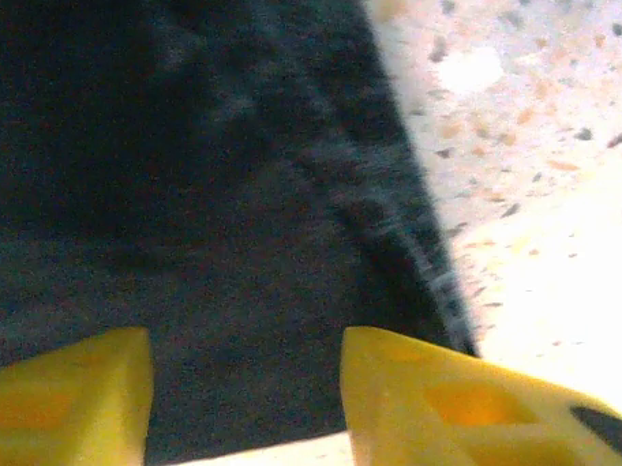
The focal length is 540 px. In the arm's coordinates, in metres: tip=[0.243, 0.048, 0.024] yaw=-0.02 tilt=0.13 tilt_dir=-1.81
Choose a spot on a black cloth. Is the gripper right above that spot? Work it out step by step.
Black cloth: pixel (97, 108)
Spot straight below the gripper: (247, 304)
Offset right in the image ≈ -0.023 m
Offset up in the image ≈ 0.043 m
Image right, in the arm's axes = (cos(yaw), sin(yaw)) = (cos(-0.02), sin(-0.02)) = (1.000, -0.020)
Image up, in the arm's axes = (-sin(yaw), cos(yaw)) = (0.020, 1.000)
Move = offset right × image right + offset up × image up = -0.023 × (1.000, -0.020) + 0.043 × (0.020, 1.000) = (-0.022, 0.043) m
Goal = tip + move = (0.243, 0.048) + (-0.022, 0.043) = (0.221, 0.091) m
Distance to move = √((-0.022)² + 0.043²) = 0.048 m
Lined up (within 0.02 m)? 0.048 ≥ 0.02, so no
